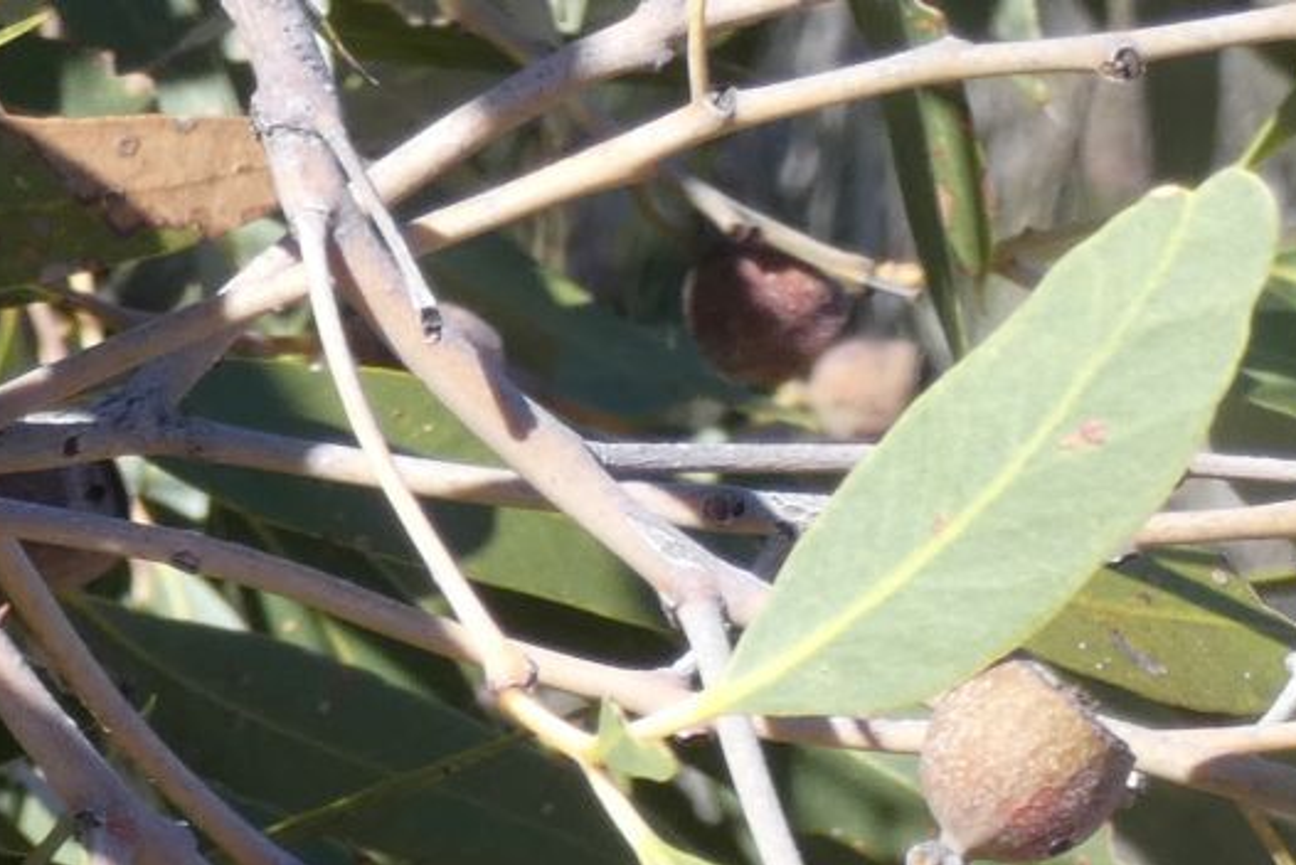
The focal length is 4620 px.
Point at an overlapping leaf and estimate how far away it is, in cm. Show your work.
Position in the image: (1021, 464)
Edges: (723, 713), (1270, 193)
Span in the image = sqrt((1270 - 723)**2 + (713 - 193)**2) = 755 px
Physical span ~ 4.5 cm
Depth = focal length * physical span / span in the image = 4620 * 4.5 / 755 = 27.5 cm
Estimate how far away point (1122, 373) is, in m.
0.27
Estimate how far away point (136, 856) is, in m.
0.35
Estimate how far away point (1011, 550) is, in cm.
27.5
